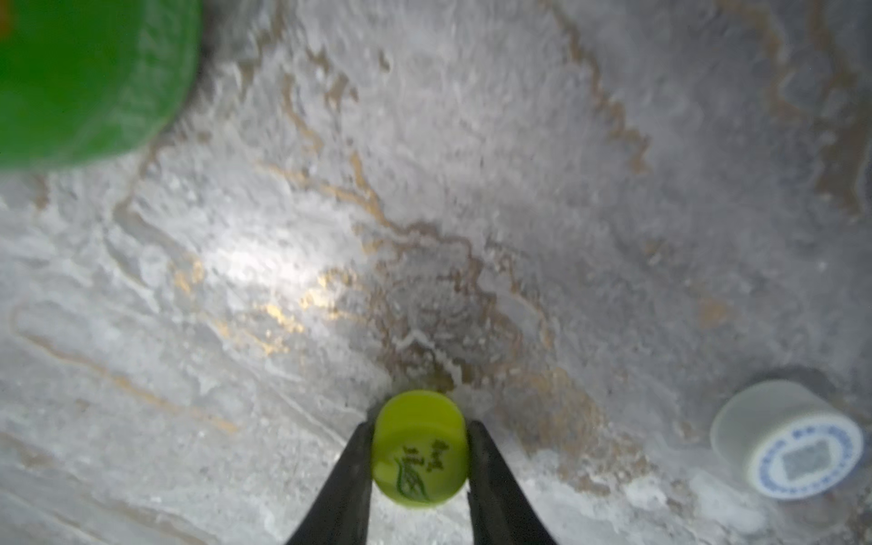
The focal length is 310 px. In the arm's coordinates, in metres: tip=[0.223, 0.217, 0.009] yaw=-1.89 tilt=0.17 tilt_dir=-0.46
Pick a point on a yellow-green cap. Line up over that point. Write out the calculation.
Yellow-green cap: at (419, 458)
Where the gripper would land: (424, 440)
Error right in the picture ≈ -0.001 m
Error up in the picture ≈ 0.007 m (as if seen from straight overhead; perspective puts the point's pixel below the landing spot)
Picture right, in the arm's axes = (cos(yaw), sin(yaw)) = (cos(-1.89), sin(-1.89)) = (-0.314, -0.949)
Picture up, in the arm's axes = (-sin(yaw), cos(yaw)) = (0.949, -0.314)
Move = error right × picture right + error up × picture up = -0.001 × (-0.314, -0.949) + 0.007 × (0.949, -0.314) = (0.007, -0.001) m
Target = tip + move = (0.223, 0.217) + (0.007, -0.001) = (0.230, 0.216) m
Distance to move = √(0.007² + (-0.001)²) = 0.007 m
Already lined up (within 0.02 m)? 0.007 < 0.02, so yes
